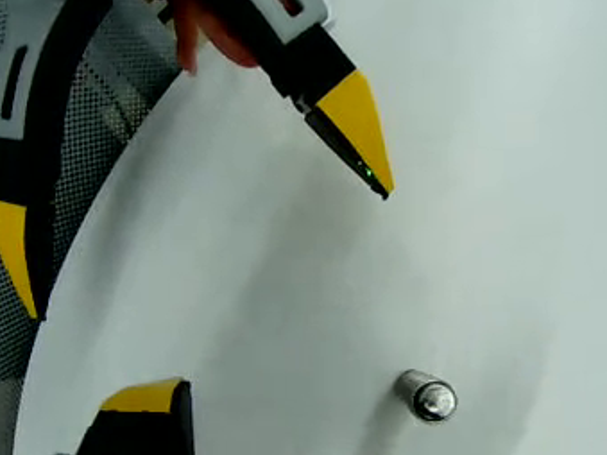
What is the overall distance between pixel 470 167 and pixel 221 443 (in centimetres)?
20.0

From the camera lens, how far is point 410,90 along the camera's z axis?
0.216 metres

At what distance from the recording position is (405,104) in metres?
0.213

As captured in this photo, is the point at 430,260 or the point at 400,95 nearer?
the point at 430,260

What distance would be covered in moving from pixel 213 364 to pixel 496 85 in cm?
23.7

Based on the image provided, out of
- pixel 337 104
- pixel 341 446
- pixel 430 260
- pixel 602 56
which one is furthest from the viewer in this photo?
pixel 602 56

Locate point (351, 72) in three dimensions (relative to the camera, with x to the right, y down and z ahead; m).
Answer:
(0.016, -0.057, 0.131)

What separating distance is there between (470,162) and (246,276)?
13.7 cm

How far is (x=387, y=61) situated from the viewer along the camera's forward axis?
0.226 m

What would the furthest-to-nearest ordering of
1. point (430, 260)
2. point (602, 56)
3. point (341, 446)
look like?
point (602, 56) > point (430, 260) > point (341, 446)

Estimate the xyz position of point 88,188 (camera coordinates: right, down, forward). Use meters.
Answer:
(-0.173, -0.027, 0.264)

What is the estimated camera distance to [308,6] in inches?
4.86

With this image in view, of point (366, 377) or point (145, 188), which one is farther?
point (145, 188)

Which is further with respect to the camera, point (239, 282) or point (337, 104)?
point (239, 282)

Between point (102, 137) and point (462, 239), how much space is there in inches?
10.31

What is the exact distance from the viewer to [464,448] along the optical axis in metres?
0.148

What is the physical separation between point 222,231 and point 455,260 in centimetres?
12.3

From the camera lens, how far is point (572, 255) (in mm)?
168

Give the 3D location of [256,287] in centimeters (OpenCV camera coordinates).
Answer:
(-2.4, 3.0, 19.0)

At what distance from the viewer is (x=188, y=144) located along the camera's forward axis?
225 millimetres

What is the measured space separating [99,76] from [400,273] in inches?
9.85

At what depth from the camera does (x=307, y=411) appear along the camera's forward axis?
0.167m

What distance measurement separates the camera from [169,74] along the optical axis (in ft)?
0.861
